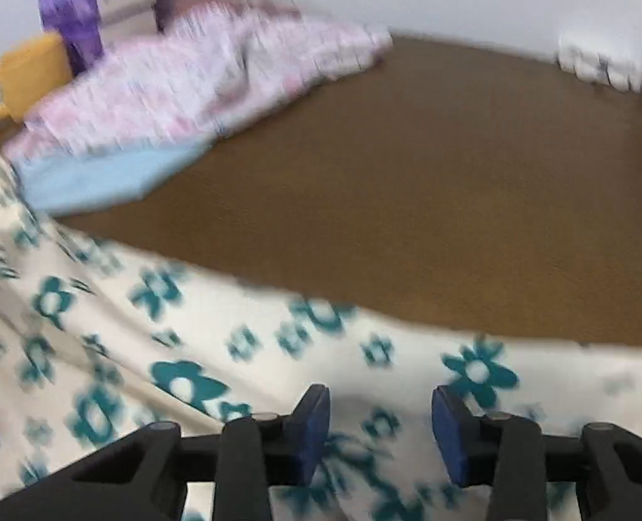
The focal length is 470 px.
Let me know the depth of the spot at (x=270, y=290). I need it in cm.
23.5 centimeters

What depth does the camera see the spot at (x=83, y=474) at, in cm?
7.0 centimeters

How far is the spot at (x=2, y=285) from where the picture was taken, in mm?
231 millimeters

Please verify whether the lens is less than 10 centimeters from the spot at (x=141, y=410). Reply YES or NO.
NO

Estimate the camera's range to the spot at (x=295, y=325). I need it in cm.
20.2 centimeters

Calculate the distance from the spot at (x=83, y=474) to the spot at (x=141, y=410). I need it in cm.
12.0 centimeters

